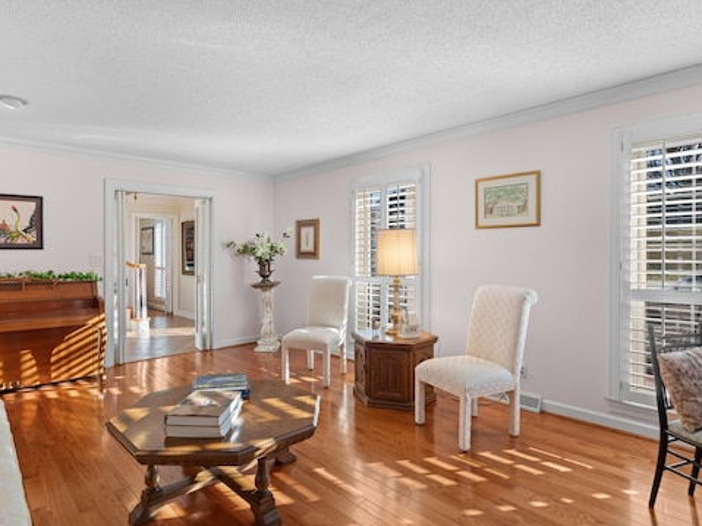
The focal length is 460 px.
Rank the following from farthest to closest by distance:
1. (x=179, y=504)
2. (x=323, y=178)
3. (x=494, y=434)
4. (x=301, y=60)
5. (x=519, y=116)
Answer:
(x=323, y=178), (x=519, y=116), (x=494, y=434), (x=301, y=60), (x=179, y=504)

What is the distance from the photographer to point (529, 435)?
3.23 meters

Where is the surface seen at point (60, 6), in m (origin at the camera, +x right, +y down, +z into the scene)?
(-1.33, -1.17, 2.00)

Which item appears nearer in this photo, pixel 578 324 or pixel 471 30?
pixel 471 30

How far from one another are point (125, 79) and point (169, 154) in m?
2.15

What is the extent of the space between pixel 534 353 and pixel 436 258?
1186mm

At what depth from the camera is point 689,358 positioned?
232 cm

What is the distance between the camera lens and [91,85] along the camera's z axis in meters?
2.94

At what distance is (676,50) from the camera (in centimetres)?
276

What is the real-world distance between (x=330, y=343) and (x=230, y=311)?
2.30 m

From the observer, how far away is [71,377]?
4.13 metres

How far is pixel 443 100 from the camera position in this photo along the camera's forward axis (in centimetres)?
348

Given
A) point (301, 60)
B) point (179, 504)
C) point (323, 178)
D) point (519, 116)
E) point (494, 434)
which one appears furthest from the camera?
point (323, 178)

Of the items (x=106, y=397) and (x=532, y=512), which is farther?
(x=106, y=397)

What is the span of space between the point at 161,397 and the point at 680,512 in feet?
8.61

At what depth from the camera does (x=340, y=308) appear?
4.62 m

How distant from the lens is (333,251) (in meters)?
5.51

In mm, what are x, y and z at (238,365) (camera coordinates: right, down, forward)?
(-1260, 1137, 5048)

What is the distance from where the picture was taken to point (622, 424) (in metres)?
3.34

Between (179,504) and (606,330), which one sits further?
(606,330)

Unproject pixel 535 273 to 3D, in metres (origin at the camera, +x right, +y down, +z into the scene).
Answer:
(1.43, 0.08, 3.78)

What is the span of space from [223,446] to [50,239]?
12.2ft

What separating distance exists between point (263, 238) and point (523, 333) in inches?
142
